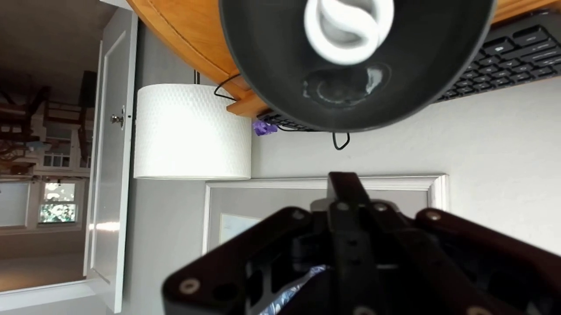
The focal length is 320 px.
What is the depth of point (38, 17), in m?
2.659
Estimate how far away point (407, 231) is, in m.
0.103
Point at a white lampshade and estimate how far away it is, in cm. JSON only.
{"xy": [193, 131], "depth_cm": 78.9}
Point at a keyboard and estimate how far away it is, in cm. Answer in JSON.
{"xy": [508, 54], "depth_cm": 29.9}
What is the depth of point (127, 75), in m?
2.174
